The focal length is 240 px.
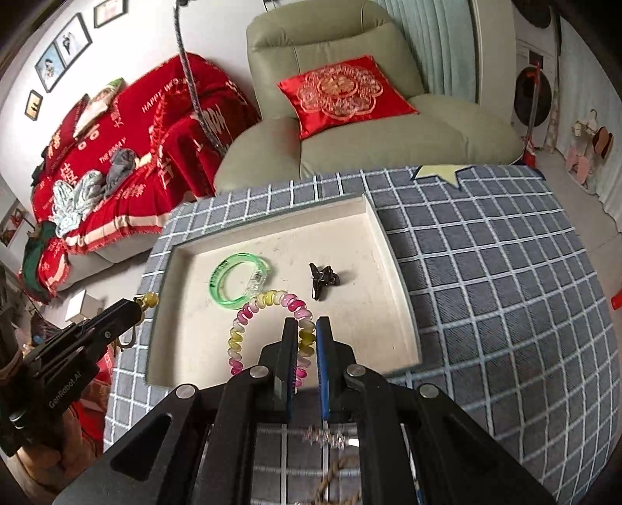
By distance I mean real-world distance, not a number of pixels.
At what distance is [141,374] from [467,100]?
1196mm

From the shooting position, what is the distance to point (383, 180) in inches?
13.36

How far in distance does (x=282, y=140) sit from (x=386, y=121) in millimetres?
331

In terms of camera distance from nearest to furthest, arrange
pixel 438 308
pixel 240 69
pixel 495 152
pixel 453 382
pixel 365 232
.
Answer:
pixel 453 382, pixel 438 308, pixel 365 232, pixel 495 152, pixel 240 69

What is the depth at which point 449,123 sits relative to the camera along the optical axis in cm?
54.0

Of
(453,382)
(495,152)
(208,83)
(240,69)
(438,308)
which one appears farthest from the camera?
(240,69)

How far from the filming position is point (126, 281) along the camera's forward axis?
1239 millimetres

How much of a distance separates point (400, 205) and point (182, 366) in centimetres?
35.0

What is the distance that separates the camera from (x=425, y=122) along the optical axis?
1.850ft

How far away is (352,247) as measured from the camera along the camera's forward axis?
0.917ft

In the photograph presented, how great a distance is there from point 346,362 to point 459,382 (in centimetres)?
16.8

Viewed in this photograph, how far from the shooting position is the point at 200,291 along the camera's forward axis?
11.83 inches

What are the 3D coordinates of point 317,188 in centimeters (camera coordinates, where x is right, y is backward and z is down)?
(2.0, -36.5, -12.1)

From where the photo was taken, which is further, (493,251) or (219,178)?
(219,178)

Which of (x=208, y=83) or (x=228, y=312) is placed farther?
(x=208, y=83)

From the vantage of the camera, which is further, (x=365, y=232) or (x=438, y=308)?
(x=365, y=232)

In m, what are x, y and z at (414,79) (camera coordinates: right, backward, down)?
(0.505, -0.761, -0.857)

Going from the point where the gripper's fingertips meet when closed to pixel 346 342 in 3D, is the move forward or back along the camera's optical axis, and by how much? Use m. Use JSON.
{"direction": "forward", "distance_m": 0.090}

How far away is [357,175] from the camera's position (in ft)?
1.184

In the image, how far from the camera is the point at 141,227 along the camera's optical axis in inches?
35.70

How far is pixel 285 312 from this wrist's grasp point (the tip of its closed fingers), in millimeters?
126

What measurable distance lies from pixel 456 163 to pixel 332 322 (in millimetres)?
559

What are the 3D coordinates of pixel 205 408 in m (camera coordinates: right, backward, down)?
(-0.031, -0.060, 0.045)

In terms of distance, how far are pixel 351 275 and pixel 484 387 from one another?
18.9 centimetres

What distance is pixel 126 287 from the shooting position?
47.58 inches

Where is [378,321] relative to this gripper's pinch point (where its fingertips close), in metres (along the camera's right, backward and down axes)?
(0.071, -0.094, 0.018)

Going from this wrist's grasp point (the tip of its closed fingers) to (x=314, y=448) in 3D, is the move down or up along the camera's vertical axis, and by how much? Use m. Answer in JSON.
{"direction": "down", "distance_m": 0.129}
